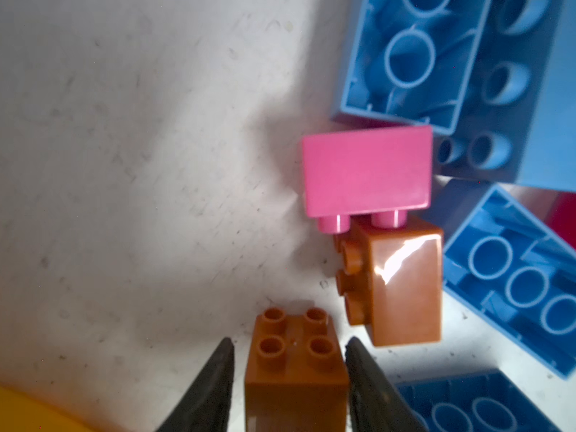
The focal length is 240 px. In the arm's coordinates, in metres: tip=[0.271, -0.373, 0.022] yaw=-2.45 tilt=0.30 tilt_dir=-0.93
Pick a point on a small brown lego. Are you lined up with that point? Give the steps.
Small brown lego: pixel (296, 377)
Spot straight below the gripper: (288, 348)
Gap right in the image: about 0.002 m
Gap up in the image: about 0.007 m (measured in the arm's xy plane; from this camera angle, the point appears below the landing spot)
Image right, in the arm's axes = (cos(yaw), sin(yaw)) = (cos(-2.45), sin(-2.45)) = (-0.770, -0.638)
Image up, in the arm's axes = (-sin(yaw), cos(yaw)) = (0.638, -0.770)
Move = gap right * image right + gap up * image up = 0.002 * (-0.770, -0.638) + 0.007 * (0.638, -0.770) = (0.003, -0.007) m
Goal = tip + move = (0.271, -0.373) + (0.003, -0.007) = (0.274, -0.380) m
Distance to move = sqrt(0.003^2 + (-0.007)^2) = 0.008 m
Lined up (within 0.02 m)? 0.008 < 0.02, so yes
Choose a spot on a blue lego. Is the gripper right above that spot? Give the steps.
Blue lego: pixel (517, 273)
Spot straight below the gripper: (288, 348)
Gap right in the image: about 0.071 m
Gap up in the image: about 0.034 m
Image right, in the arm's axes = (cos(yaw), sin(yaw)) = (cos(-2.45), sin(-2.45)) = (-0.770, -0.638)
Image up, in the arm's axes = (-sin(yaw), cos(yaw)) = (0.638, -0.770)
Move = gap right * image right + gap up * image up = 0.071 * (-0.770, -0.638) + 0.034 * (0.638, -0.770) = (-0.033, -0.071) m
Goal = tip + move = (0.271, -0.373) + (-0.033, -0.071) = (0.238, -0.444) m
Distance to move = sqrt((-0.033)^2 + (-0.071)^2) = 0.078 m
Lined up (within 0.02 m)? 0.078 >= 0.02, so no
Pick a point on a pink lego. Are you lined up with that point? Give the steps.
Pink lego: pixel (368, 170)
Spot straight below the gripper: (288, 348)
Gap right in the image: about 0.019 m
Gap up in the image: about 0.065 m
Image right, in the arm's axes = (cos(yaw), sin(yaw)) = (cos(-2.45), sin(-2.45)) = (-0.770, -0.638)
Image up, in the arm's axes = (-sin(yaw), cos(yaw)) = (0.638, -0.770)
Move = gap right * image right + gap up * image up = 0.019 * (-0.770, -0.638) + 0.065 * (0.638, -0.770) = (0.027, -0.062) m
Goal = tip + move = (0.271, -0.373) + (0.027, -0.062) = (0.298, -0.435) m
Distance to move = sqrt(0.027^2 + (-0.062)^2) = 0.068 m
Lined up (within 0.02 m)? 0.068 >= 0.02, so no
